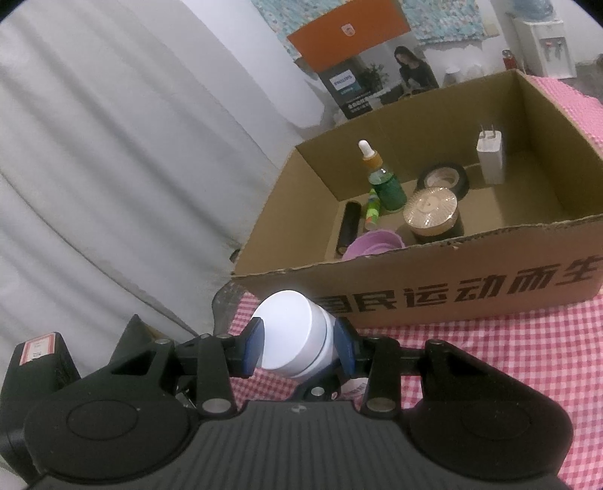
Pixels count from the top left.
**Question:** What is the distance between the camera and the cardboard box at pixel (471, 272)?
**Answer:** 5.9 in

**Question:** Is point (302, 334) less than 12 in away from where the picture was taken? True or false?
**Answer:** True

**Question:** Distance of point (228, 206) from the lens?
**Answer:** 52.8 in

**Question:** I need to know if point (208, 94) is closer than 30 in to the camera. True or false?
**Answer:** False

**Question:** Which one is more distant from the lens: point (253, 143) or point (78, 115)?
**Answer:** Point (253, 143)

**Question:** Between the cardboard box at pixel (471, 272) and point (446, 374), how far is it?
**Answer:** 4.2 in

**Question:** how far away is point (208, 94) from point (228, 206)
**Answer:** 23.7 in

